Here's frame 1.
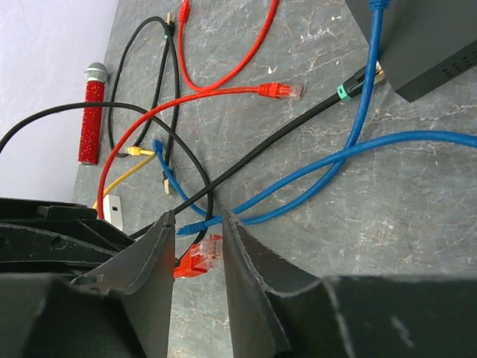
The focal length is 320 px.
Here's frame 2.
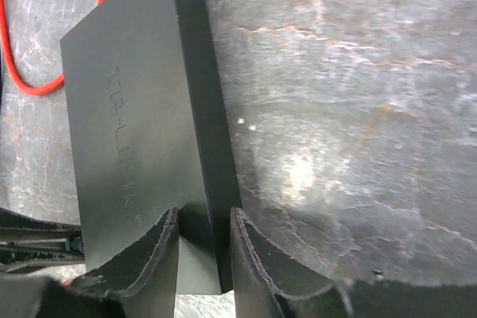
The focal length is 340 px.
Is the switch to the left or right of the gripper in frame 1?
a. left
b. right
b. right

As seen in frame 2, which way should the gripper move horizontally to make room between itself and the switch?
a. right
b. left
a. right

